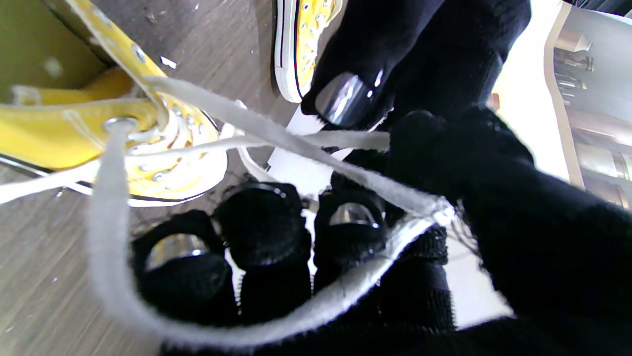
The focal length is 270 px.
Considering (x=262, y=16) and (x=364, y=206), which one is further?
(x=262, y=16)

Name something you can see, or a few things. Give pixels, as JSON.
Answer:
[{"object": "white shoelace", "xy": [316, 153]}]

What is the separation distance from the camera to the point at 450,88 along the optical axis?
0.369 feet

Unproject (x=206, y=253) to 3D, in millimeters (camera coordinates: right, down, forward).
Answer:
(-26, 17, 66)

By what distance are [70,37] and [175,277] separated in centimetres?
13.7

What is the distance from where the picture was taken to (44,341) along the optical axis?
183mm

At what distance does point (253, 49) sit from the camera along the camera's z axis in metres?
0.335

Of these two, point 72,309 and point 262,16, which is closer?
point 72,309

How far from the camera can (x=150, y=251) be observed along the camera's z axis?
66mm

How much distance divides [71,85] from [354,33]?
140 mm

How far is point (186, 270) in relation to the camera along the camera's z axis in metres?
0.063

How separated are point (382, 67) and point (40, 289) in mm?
236

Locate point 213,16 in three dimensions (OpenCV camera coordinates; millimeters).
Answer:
(-88, -147, 237)

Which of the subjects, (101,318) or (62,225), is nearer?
(62,225)

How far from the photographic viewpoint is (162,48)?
188 mm

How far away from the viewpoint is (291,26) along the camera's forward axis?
33.9 centimetres

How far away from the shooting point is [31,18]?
0.108 m

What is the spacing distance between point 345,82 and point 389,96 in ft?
0.131
